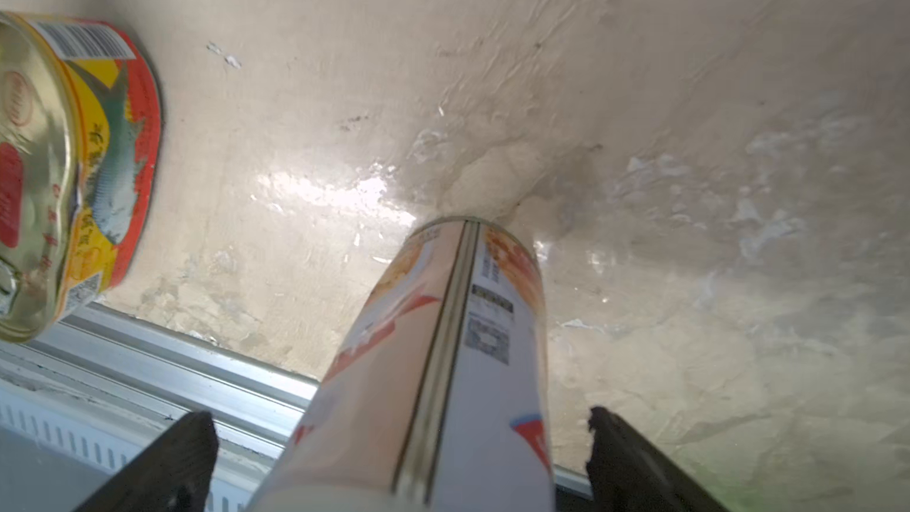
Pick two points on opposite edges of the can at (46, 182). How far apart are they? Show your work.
Physical span ≈ 12.8 cm
Endpoints: (45, 15), (47, 327)
Apparent span = √((47 − 45)² + (327 − 15)²) = 312 px
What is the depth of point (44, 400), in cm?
27.2
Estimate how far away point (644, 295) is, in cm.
15.3
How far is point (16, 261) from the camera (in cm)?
18.1
